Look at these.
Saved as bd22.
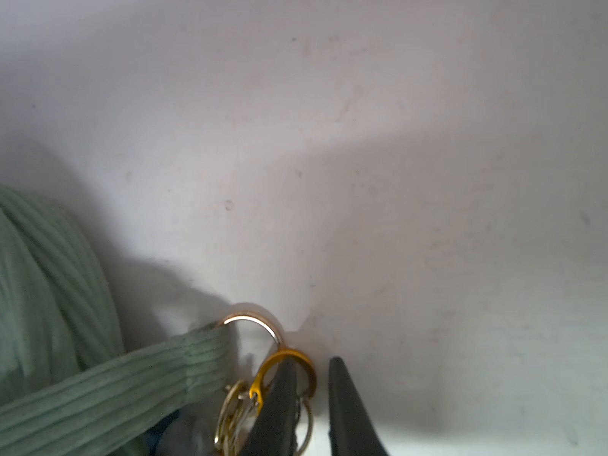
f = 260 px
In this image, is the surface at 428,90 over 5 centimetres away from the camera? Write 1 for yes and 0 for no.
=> 1
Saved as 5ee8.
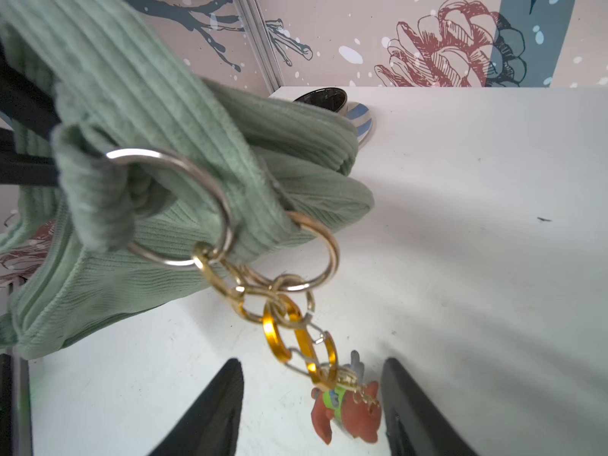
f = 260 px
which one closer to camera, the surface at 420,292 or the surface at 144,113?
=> surface at 144,113
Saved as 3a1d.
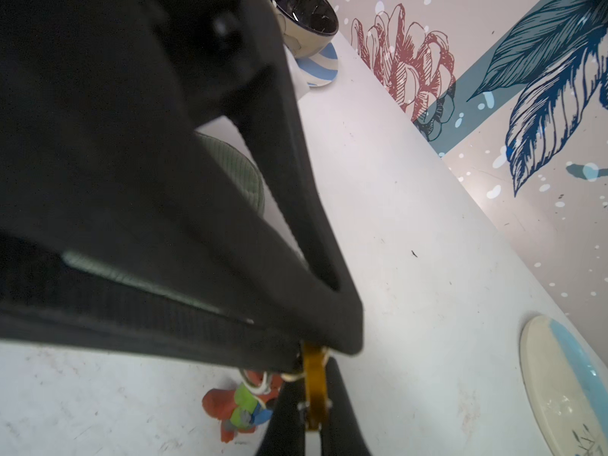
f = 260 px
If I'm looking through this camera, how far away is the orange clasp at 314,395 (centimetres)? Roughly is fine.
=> 7
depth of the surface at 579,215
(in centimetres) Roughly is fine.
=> 43
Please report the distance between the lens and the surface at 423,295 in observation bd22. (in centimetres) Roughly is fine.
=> 9
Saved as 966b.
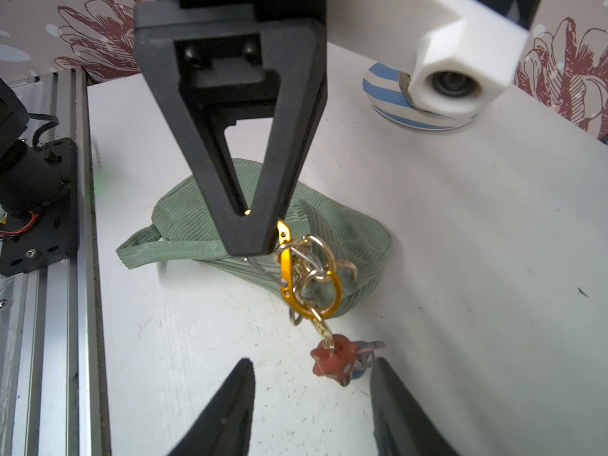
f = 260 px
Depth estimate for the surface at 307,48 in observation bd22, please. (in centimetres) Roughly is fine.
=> 9
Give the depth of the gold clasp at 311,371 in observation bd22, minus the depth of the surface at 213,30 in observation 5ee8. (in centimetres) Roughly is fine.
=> -52
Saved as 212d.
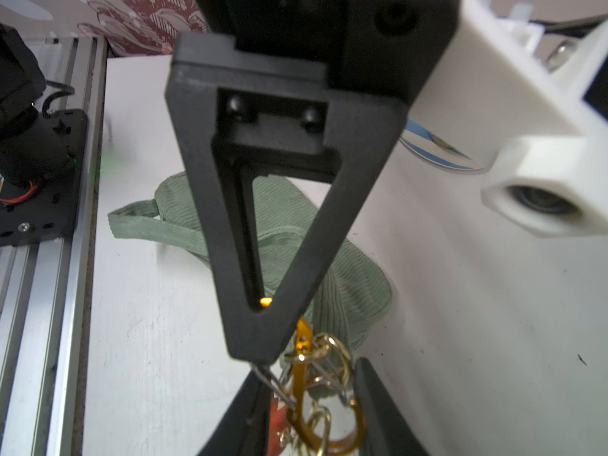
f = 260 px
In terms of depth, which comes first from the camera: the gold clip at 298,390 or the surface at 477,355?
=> gold clip at 298,390
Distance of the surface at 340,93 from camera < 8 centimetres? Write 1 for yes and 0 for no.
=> 1
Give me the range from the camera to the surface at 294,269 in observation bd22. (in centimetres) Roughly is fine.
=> 9
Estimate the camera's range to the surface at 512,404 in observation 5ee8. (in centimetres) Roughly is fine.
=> 17
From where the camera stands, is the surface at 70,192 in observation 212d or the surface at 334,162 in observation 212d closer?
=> surface at 334,162 in observation 212d
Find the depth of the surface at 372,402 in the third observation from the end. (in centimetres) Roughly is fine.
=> 22
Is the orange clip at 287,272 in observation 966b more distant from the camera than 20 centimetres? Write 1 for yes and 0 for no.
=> 0
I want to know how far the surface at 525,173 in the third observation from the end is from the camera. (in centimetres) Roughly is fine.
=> 44
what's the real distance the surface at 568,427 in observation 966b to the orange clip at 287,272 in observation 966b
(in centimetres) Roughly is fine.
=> 29
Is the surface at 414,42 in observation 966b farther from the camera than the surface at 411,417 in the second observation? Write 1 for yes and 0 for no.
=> 1
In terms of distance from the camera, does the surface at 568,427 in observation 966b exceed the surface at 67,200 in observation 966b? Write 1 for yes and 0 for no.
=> 0
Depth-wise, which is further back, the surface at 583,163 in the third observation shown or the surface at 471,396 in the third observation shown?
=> surface at 583,163 in the third observation shown
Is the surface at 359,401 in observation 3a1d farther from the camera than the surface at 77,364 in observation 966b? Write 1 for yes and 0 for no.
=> 0
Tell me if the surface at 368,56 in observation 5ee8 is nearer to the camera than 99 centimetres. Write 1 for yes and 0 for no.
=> 1
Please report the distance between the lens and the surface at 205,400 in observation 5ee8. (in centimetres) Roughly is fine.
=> 7
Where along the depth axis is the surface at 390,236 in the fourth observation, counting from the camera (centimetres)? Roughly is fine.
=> 29
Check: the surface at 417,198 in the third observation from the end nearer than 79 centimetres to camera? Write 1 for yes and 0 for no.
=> 1
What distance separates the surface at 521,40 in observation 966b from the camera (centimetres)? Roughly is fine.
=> 8
